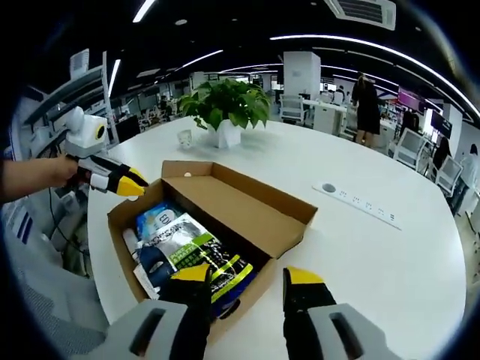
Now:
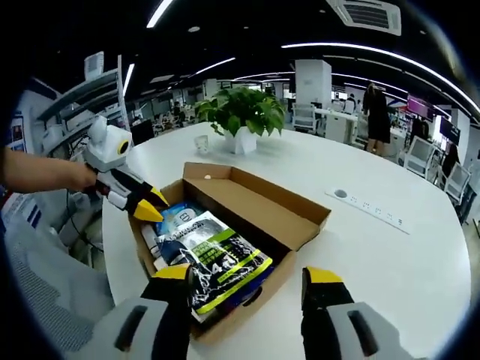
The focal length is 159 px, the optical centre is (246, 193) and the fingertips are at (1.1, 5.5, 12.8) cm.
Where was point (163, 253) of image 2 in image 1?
[142, 260]
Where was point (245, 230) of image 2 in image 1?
[224, 234]
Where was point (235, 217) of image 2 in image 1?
[213, 221]
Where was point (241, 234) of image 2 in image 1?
[219, 238]
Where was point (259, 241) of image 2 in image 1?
[239, 247]
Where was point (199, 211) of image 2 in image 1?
[178, 213]
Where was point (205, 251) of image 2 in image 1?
[183, 258]
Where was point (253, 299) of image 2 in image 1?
[233, 310]
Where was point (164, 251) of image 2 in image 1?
[143, 258]
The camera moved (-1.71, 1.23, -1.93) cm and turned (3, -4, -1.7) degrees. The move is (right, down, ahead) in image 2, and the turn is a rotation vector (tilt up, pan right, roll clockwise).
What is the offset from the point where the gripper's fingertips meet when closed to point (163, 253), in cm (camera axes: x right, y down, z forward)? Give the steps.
Match in image 1: (142, 260)
Lens distortion: too large to triangulate
Depth by eye ~ 20.7 cm
Right of the camera ~ -12.6 cm
Down from the camera ~ 9.2 cm
Offset = (right, down, depth) - fingertips = (-12.6, 9.2, 20.7) - (1.1, 5.5, 12.8) = (-13.7, 3.7, 7.9) cm
Would closing now pinch that exact spot? no
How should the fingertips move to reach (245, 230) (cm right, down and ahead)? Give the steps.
Match in image 1: (224, 234)
Lens distortion: small
With the camera's turn undone = (224, 234) rotated by (-3, 4, 1.7) degrees = (234, 242)
Shift in y = 242 - 230 = 12 px
Pixels from centre = 242 - 193 = 49 px
Depth = (focal length * move down - pixels from centre * move ahead) / shift = (159 * 1.23 - 49 * (-1.93)) / 12 = (195.57 - (-94.57)) / 12 = 290.14 / 12 = 24.2 cm
Right of the camera ~ -0.1 cm
Down from the camera ~ 5.8 cm
Offset = (right, down, depth) - fingertips = (-0.1, 5.8, 24.2) - (1.1, 5.5, 12.8) = (-1.2, 0.3, 11.4) cm
Would closing now pinch that exact spot? no
